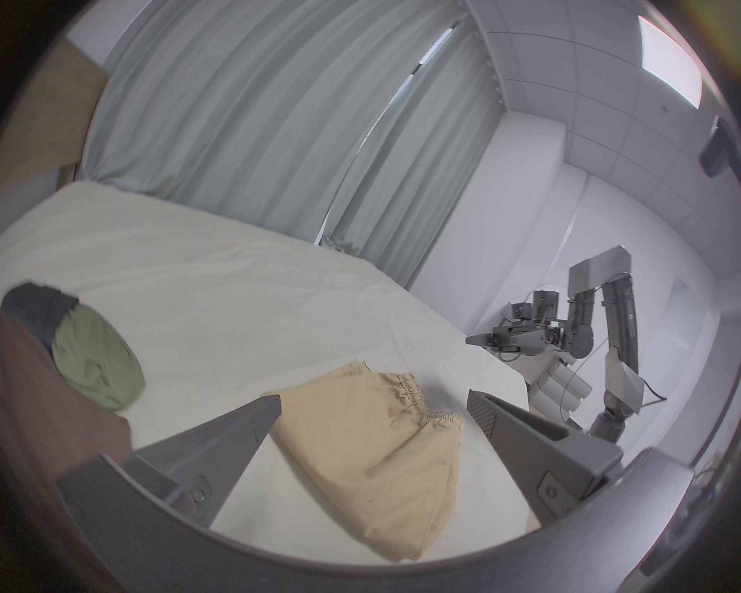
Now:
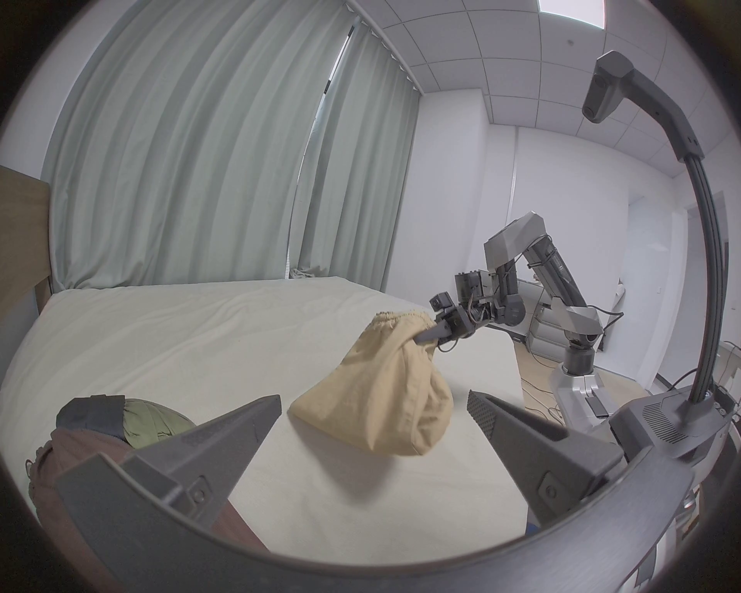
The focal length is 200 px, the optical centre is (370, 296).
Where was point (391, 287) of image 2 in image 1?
[416, 290]
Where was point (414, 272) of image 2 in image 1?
[443, 283]
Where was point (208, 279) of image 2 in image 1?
[235, 217]
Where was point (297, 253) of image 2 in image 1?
[335, 222]
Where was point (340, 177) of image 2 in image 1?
[403, 161]
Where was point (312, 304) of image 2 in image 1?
[334, 276]
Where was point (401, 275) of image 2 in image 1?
[430, 281]
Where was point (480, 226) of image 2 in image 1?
[523, 259]
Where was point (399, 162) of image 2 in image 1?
[464, 168]
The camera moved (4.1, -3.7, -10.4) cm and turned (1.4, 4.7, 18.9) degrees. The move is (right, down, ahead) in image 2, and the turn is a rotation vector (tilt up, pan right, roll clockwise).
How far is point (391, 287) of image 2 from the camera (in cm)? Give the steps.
In image 1: (416, 290)
Lens distortion: small
Without the rotation = (416, 290) rotated by (-1.4, -4.7, -18.9) degrees = (396, 283)
Shift in x = 396 − 391 = 5 px, too small to triangulate
Estimated depth ≈ 244.9 cm
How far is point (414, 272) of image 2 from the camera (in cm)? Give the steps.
In image 1: (443, 283)
Lens distortion: small
Without the rotation = (443, 283) rotated by (-1.4, -4.7, -18.9) degrees = (418, 268)
Shift in x = 418 − 414 = 4 px, too small to triangulate
Estimated depth ≈ 229.9 cm
